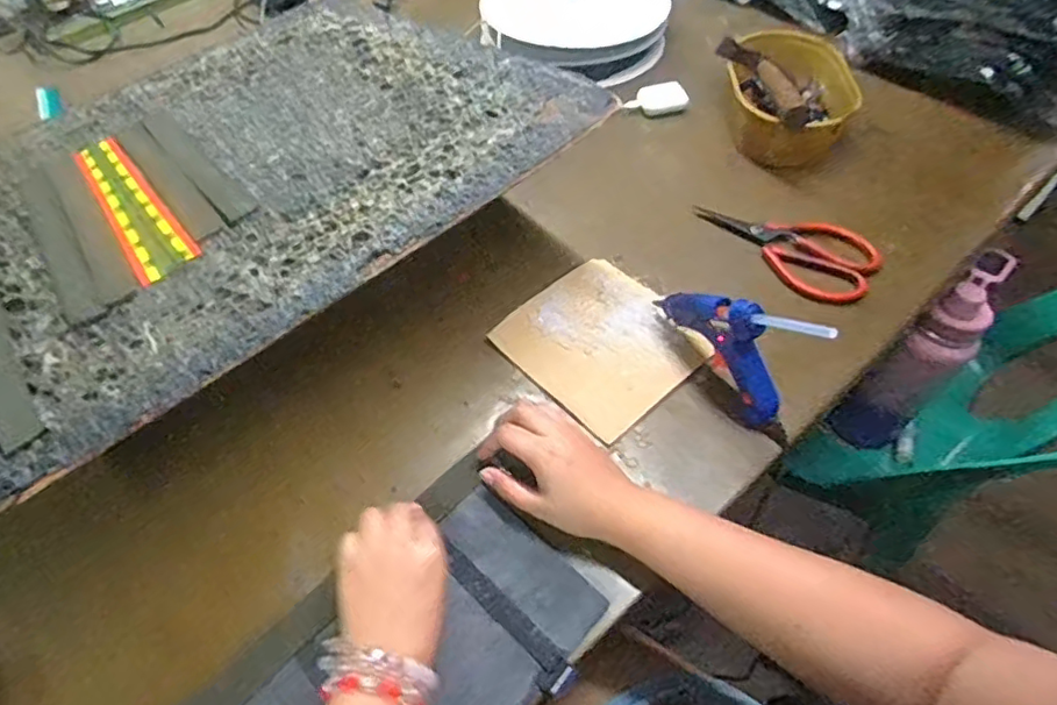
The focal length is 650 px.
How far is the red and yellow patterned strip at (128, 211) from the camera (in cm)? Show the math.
Edges: (98, 140), (173, 270)
Actual span: about 13.4 cm
Span in the image = sqrt((173 - 98)^2 + (270 - 140)^2) = 150 px
Depth = focal length * actual span / span in the image = 650 * 13.4 / 150 = 58.1 cm
